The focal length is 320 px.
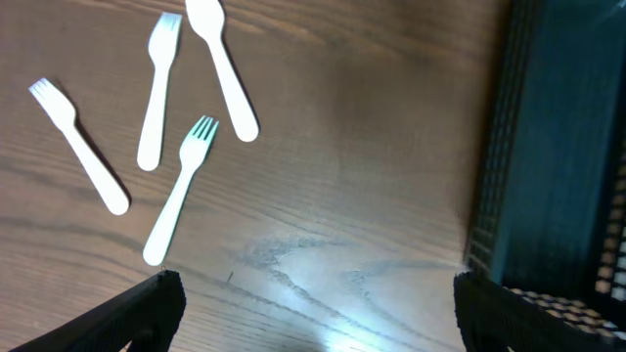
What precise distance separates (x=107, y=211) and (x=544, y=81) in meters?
0.441

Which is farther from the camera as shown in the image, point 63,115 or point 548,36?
point 63,115

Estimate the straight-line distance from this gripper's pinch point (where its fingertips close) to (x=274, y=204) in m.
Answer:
0.219

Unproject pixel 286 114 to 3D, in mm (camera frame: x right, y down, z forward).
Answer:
(-28, -60, 309)

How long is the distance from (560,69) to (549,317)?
0.301 metres

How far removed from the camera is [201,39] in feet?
1.040

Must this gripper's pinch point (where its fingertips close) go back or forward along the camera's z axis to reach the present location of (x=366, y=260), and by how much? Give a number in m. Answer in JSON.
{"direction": "forward", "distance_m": 0.207}

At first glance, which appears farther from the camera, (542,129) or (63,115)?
(63,115)

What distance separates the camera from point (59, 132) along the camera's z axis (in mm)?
333

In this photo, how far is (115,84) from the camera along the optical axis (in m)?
0.326

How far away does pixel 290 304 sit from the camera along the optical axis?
0.310 m

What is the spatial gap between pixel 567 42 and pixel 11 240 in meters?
0.586

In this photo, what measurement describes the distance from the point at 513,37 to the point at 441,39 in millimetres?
58

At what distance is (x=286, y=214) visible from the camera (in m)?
0.309

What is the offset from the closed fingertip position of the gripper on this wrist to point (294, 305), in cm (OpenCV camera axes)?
(-1.9, 9.2, 21.4)

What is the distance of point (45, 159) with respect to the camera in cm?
33.5

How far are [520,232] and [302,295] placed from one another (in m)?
0.209

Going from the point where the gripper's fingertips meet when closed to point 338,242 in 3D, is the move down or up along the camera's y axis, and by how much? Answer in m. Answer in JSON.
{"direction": "down", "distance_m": 0.030}

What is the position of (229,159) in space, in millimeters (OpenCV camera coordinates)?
(-85, -17, 314)

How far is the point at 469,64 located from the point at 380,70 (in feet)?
0.267

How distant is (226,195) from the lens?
315 millimetres

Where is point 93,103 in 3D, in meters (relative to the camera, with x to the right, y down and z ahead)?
(-0.232, -0.077, 0.329)

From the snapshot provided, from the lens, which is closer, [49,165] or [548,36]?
[548,36]

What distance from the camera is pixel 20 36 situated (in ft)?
1.105

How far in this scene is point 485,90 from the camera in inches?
11.45
